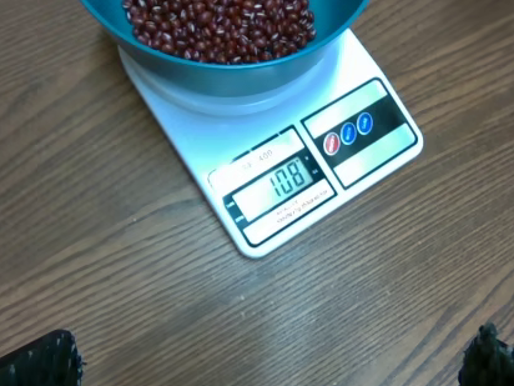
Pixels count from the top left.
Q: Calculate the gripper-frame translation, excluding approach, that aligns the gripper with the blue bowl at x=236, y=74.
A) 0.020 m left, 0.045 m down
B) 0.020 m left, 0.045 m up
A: B
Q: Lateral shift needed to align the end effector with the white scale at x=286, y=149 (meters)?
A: 0.005 m right
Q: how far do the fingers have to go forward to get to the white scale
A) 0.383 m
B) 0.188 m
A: B
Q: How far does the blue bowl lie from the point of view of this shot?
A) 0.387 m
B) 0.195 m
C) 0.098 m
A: B
